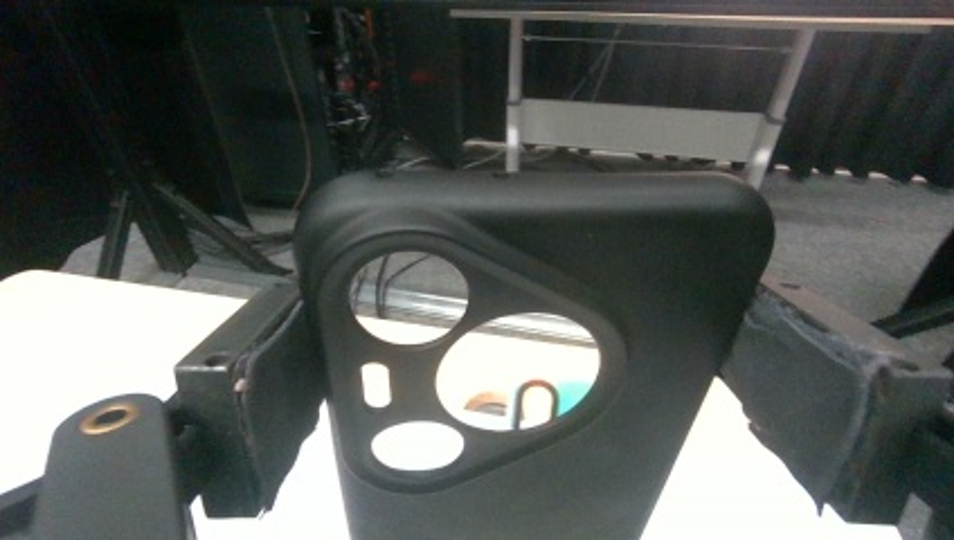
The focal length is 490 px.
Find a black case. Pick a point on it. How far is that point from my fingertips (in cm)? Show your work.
Where the fingertips would meet: pixel (514, 297), depth: about 11.2 cm
Black case: pixel (624, 253), depth: about 7.6 cm
Forward = object depth - fingertip depth = 7.6 - 11.2 = -3.6 cm
Right of the fingertips: about 1.4 cm
Down from the fingertips: about -0.9 cm
Total distance = sqrt(forward^2 + right^2 + down^2) = sqrt((-3.6)^2 + 1.4^2 + (-0.9)^2) = 4.0 cm
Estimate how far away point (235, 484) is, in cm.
7.1
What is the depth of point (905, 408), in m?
0.062
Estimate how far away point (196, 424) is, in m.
0.067
